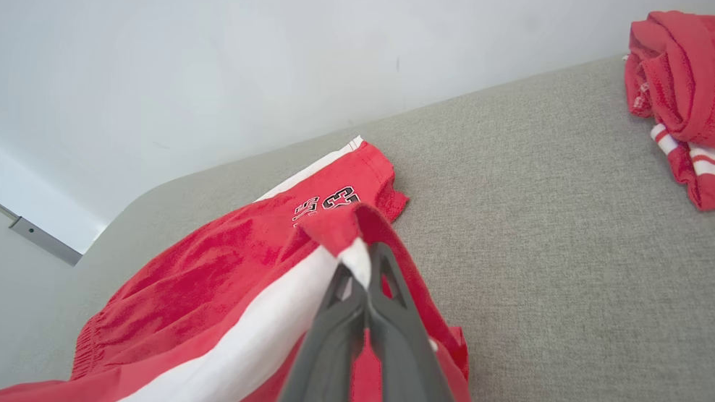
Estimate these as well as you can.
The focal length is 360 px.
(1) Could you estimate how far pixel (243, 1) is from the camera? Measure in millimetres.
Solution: 557 mm.
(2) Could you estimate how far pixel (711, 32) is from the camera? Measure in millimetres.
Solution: 223 mm.
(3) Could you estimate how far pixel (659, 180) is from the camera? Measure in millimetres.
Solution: 203 mm.
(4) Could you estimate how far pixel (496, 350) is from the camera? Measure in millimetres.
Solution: 177 mm.
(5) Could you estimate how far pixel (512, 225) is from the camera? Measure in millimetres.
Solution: 228 mm.
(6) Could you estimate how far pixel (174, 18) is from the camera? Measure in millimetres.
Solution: 610 mm.
